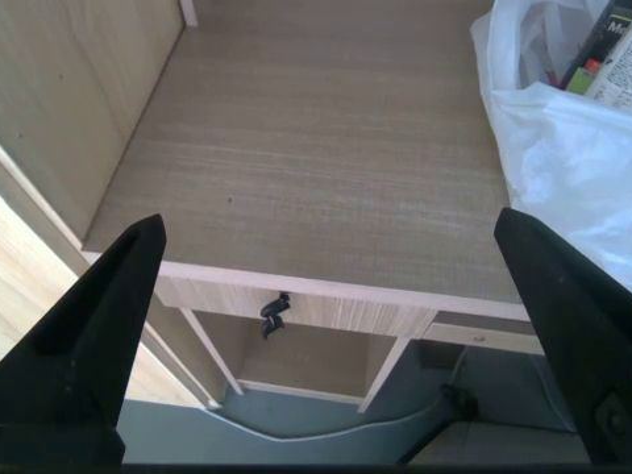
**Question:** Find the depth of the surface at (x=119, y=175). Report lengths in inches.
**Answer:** 16.2 in

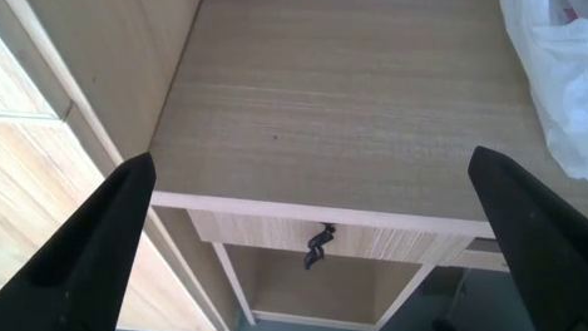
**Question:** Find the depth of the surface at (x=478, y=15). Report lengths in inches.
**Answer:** 20.1 in

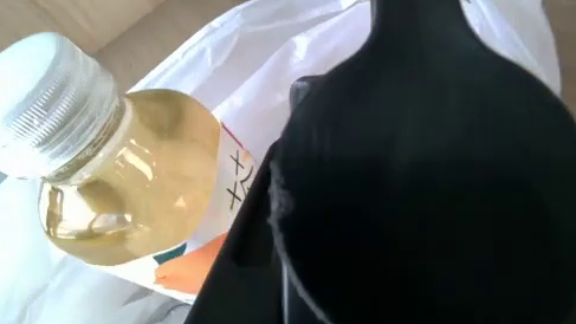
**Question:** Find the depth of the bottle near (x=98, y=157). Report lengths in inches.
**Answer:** 4.5 in

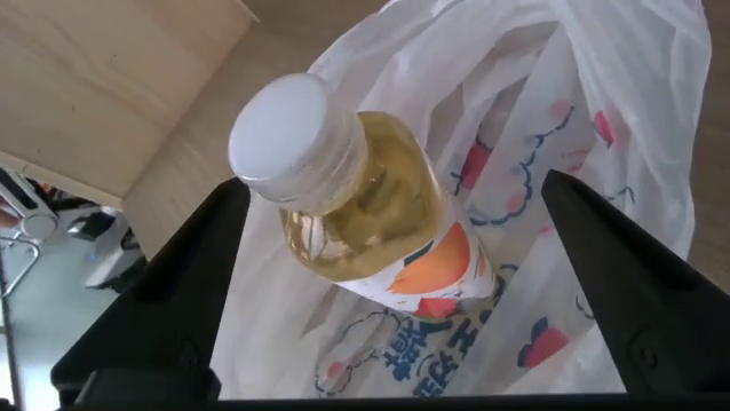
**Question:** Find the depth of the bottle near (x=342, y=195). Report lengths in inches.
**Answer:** 4.7 in

